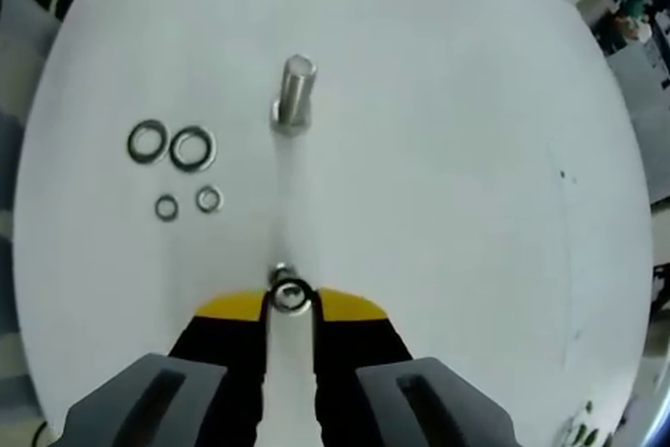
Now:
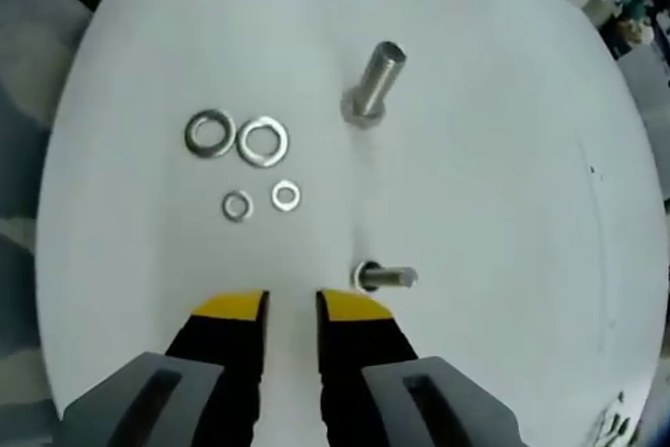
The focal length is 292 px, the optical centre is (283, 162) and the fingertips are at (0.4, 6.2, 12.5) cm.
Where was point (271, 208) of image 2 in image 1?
[197, 210]
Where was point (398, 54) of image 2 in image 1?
[308, 68]
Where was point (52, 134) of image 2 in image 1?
[25, 137]
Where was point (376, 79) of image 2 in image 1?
[293, 90]
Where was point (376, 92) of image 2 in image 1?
[296, 103]
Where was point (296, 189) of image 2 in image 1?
[220, 193]
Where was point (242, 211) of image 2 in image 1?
[172, 213]
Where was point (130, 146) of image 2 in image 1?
[84, 153]
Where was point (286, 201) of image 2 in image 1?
[211, 204]
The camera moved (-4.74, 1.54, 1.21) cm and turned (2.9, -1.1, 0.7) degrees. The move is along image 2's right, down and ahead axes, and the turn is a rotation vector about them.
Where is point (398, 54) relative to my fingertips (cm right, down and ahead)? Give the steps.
In image 1: (308, 68)
Lens distortion: too large to triangulate
Estimated depth ≈ 14.5 cm
Right of the camera ≈ 6.4 cm
Down from the camera ≈ -6.0 cm
From the fingertips = (right, down, depth) - fingertips = (6.4, -6.0, 14.5) - (0.4, 6.2, 12.5) = (6.0, -12.2, 2.0) cm
Is that point where the fingertips would close? no
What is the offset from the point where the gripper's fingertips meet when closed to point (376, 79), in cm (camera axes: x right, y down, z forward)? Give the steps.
In image 1: (293, 90)
Lens distortion: too large to triangulate
Estimated depth ≈ 16.2 cm
Right of the camera ≈ 5.5 cm
Down from the camera ≈ -5.0 cm
From the fingertips = (right, down, depth) - fingertips = (5.5, -5.0, 16.2) - (0.4, 6.2, 12.5) = (5.1, -11.2, 3.7) cm
Is that point where the fingertips would close? no
